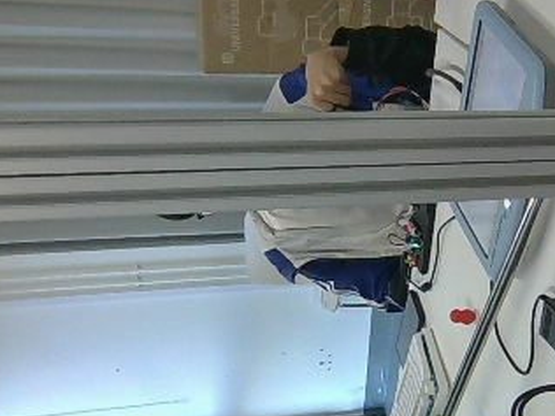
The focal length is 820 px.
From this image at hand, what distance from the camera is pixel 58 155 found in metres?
0.525

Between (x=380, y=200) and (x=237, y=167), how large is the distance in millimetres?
103

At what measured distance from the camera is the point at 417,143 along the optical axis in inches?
22.02

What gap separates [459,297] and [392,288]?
0.542 meters

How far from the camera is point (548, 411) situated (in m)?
0.886

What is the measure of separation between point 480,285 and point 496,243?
0.131 metres

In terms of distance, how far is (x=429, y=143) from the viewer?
56.0 cm

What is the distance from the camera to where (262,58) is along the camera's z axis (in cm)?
298.7

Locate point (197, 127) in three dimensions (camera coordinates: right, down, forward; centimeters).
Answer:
(-5.0, -5.1, 53.2)

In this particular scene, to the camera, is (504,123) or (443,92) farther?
(443,92)

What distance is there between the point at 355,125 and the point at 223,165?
91 millimetres

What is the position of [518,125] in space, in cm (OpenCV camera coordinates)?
(17.0, -5.9, 56.6)

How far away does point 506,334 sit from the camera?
102.6cm

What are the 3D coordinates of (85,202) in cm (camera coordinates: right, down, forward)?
(-12.0, -0.3, 53.8)

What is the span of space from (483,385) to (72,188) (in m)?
0.756

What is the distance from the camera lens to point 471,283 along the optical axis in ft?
3.721

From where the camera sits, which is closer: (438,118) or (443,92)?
(438,118)

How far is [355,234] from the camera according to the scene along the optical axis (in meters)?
1.670

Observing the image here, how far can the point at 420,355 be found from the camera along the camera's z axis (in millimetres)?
1294
